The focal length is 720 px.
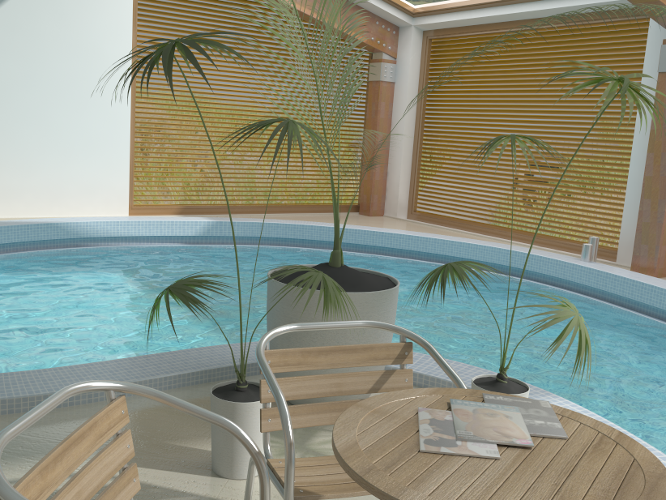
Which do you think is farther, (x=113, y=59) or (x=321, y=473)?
(x=113, y=59)

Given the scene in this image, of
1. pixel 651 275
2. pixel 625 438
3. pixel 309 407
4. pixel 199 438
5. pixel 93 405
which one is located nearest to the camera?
pixel 625 438

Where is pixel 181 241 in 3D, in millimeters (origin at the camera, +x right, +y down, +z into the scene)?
(-2017, -108, 9522)

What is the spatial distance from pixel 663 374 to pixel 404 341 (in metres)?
3.72

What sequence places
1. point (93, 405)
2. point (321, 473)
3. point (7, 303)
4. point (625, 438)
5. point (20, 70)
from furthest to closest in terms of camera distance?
point (20, 70) > point (7, 303) > point (93, 405) > point (321, 473) > point (625, 438)

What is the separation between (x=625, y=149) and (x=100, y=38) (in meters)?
6.81

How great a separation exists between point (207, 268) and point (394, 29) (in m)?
5.63

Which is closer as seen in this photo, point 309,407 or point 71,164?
point 309,407

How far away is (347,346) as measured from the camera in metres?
2.37

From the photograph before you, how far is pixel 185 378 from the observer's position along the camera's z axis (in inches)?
146

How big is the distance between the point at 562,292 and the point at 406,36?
5298mm

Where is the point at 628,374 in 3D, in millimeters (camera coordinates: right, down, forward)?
(2160, 914, 5339)

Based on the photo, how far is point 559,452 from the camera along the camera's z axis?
5.11ft

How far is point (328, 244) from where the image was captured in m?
9.93

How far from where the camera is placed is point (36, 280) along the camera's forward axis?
6907mm

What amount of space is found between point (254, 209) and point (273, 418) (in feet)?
29.7

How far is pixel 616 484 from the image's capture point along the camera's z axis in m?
1.43

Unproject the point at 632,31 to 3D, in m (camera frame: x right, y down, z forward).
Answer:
(3.63, -2.66, 8.88)

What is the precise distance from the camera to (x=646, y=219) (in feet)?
26.2

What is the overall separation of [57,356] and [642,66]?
7.46 m

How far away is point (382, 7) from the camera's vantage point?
10925 millimetres

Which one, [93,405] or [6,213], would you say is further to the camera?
[6,213]

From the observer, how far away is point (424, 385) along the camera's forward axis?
3.98 m
